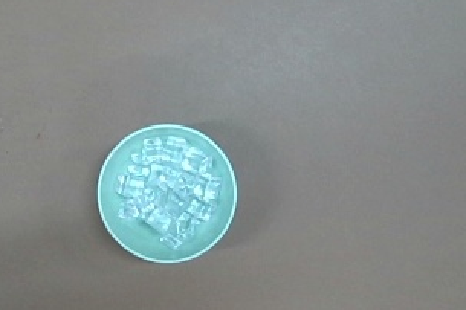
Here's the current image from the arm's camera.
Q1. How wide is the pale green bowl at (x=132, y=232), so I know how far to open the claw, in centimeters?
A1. Somewhere near 13.6 centimeters.

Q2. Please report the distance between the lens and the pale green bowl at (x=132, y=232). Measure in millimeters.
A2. Looks like 596 millimeters.

